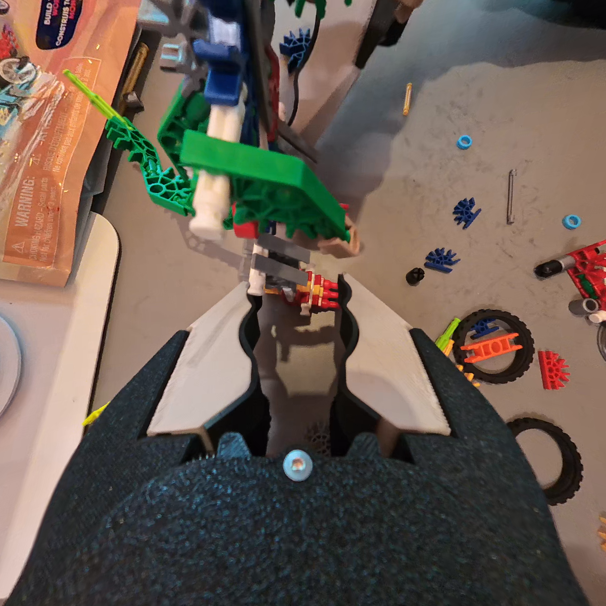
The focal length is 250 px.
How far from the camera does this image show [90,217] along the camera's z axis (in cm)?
17.5

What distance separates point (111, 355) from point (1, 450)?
0.254ft

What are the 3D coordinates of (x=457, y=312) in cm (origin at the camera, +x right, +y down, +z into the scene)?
(10.0, 0.6, 16.5)

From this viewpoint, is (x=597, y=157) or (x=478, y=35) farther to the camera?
(x=478, y=35)

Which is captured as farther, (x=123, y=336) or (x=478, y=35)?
(x=478, y=35)

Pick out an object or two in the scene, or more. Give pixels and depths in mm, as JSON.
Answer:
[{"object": "red sub-assembly", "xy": [587, 265], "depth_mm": 161}, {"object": "white board", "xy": [65, 328], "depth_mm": 162}, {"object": "flat green panel", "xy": [262, 170], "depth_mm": 52}, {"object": "orange parts bag", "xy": [42, 147], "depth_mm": 166}]

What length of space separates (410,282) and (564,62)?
0.720 ft

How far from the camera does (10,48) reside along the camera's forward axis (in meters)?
0.191

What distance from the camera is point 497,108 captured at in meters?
0.191

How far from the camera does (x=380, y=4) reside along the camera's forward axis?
0.310ft

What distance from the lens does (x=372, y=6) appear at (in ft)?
0.312

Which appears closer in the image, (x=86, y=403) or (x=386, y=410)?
(x=386, y=410)

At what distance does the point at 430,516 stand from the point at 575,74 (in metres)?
0.321

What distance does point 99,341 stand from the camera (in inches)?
6.33

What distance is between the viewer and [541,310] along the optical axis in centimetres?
16.4

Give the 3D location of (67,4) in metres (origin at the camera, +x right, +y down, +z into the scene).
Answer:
(-0.173, -0.220, 0.187)

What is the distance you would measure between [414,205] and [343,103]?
9.7 centimetres

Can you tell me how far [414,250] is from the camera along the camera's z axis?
0.173 m
